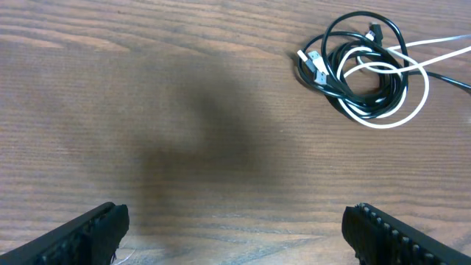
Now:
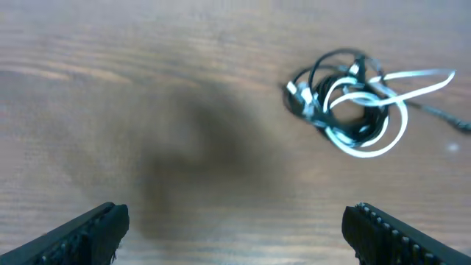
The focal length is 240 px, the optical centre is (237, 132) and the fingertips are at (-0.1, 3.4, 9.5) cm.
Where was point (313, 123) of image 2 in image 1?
[325, 93]
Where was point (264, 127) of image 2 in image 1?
[272, 98]
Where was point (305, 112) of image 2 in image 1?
[316, 81]
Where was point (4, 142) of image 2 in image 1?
out of view
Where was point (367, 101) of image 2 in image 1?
[384, 69]
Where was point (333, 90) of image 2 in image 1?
[346, 59]
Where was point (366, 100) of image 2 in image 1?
[383, 68]
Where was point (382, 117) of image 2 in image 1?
[400, 87]
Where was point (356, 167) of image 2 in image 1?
[371, 139]
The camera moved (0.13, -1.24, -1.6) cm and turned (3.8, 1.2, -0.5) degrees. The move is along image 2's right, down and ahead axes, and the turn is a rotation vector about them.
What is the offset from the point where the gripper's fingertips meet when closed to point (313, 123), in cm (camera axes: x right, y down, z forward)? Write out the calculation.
Match in image 1: (325, 93)
Lens distortion: small
Corrected for the turn = (325, 93) rotated by (-3.8, -1.2, 0.5) degrees = (319, 110)
Parallax in y = 110 - 123 = -13 px
Pixels from centre = 110 - 132 = -22 px
Depth = (focal length * move down - pixels from centre * move ahead) / parallax = (240 * (-1.24) - (-22) * (-1.6)) / (-13) = (-297.6 - 35.2) / (-13) = -332.8 / (-13) = 25.6 cm
Right of the camera = (x - centre x) * depth / focal length = (313 - 237) * 25.6 / 240 = 8.1 cm
Down from the camera = (y - centre y) * depth / focal length = (123 - 132) * 25.6 / 240 = -1.0 cm
Offset = (right, down, depth) - fingertips = (8.1, -1.0, 25.6) - (-0.1, 3.4, 9.5) = (8.2, -4.4, 16.1) cm
Between the fingers? no
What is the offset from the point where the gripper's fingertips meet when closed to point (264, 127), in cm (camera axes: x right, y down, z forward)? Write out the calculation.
Match in image 1: (272, 98)
Lens distortion: small
Corrected for the turn = (272, 98) rotated by (-3.8, -1.2, 0.5) degrees = (267, 114)
Parallax in y = 114 - 127 = -13 px
Pixels from centre = 114 - 132 = -18 px
Depth = (focal length * move down - pixels from centre * move ahead) / parallax = (240 * (-1.24) - (-18) * (-1.6)) / (-13) = (-297.6 - 28.8) / (-13) = -326.4 / (-13) = 25.1 cm
Right of the camera = (x - centre x) * depth / focal length = (264 - 237) * 25.1 / 240 = 2.8 cm
Down from the camera = (y - centre y) * depth / focal length = (127 - 132) * 25.1 / 240 = -0.5 cm
Offset = (right, down, depth) - fingertips = (2.8, -0.5, 25.1) - (-0.1, 3.4, 9.5) = (2.9, -3.9, 15.6) cm
Between the fingers? no
